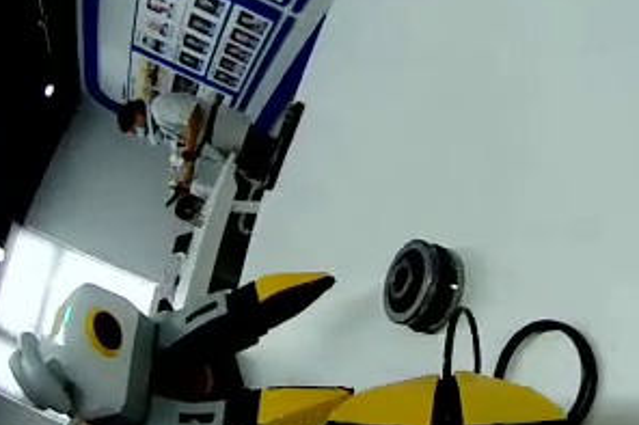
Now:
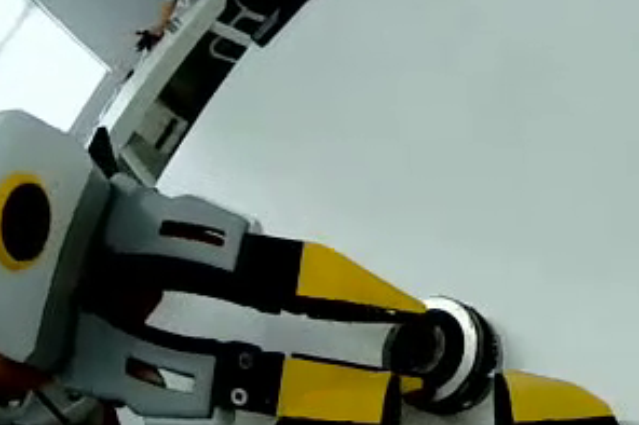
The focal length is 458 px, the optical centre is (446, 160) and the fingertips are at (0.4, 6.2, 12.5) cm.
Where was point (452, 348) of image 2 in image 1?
[415, 267]
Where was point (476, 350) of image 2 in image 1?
[430, 259]
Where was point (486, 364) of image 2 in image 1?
[445, 269]
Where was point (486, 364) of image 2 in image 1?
[445, 269]
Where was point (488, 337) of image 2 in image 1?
[446, 258]
